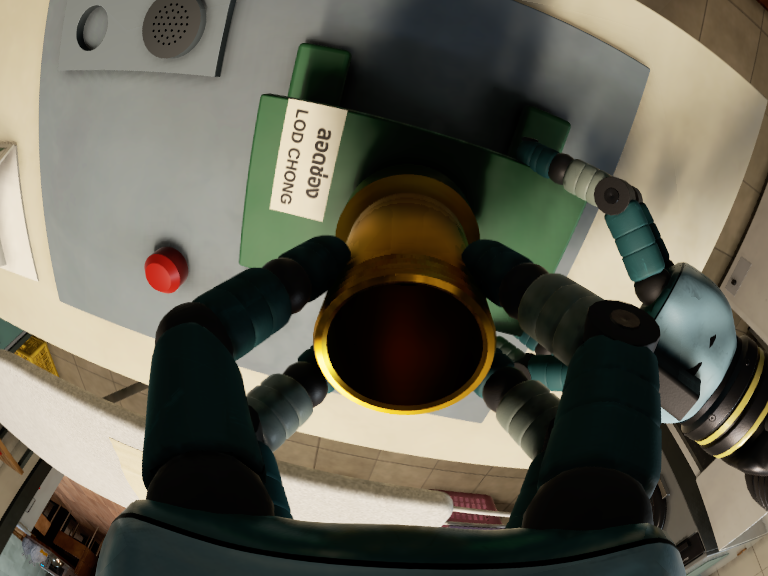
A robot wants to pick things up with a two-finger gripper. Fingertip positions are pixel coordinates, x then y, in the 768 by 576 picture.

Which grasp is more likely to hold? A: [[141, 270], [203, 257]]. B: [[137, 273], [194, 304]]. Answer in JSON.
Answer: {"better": "A", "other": "slips"}

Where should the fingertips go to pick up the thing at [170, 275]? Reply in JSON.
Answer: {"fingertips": [[150, 241], [191, 290]]}

